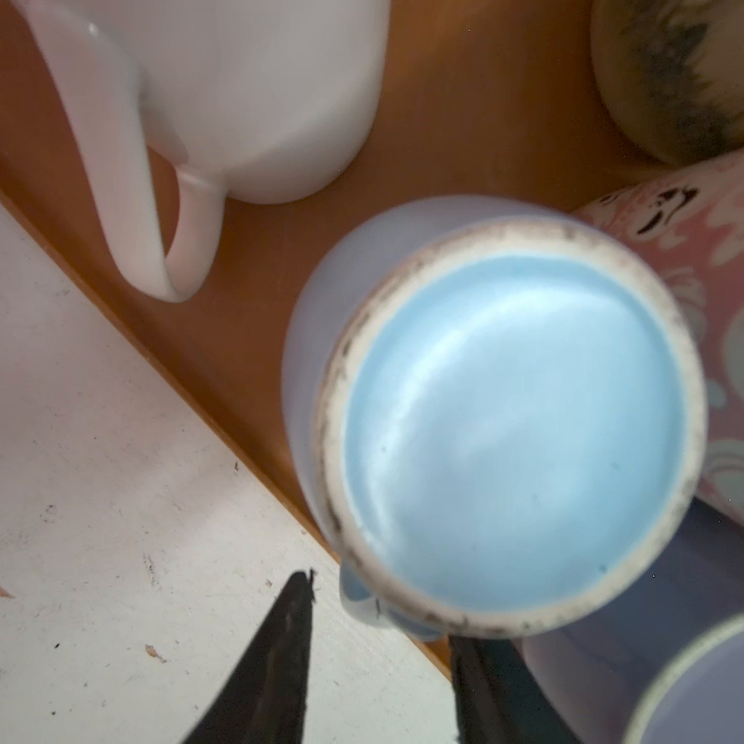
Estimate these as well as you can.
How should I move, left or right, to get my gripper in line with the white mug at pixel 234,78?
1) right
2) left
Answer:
2
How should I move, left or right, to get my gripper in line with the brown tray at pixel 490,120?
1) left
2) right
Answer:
2
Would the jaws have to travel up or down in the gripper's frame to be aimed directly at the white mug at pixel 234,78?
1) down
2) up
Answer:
2
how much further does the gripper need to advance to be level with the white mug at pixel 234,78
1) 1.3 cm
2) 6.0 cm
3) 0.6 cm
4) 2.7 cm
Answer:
4
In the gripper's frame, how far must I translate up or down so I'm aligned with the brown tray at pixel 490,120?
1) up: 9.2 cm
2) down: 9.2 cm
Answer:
1
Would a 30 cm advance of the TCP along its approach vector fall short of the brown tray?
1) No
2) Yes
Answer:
1
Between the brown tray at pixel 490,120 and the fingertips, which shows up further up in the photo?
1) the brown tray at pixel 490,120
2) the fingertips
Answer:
1
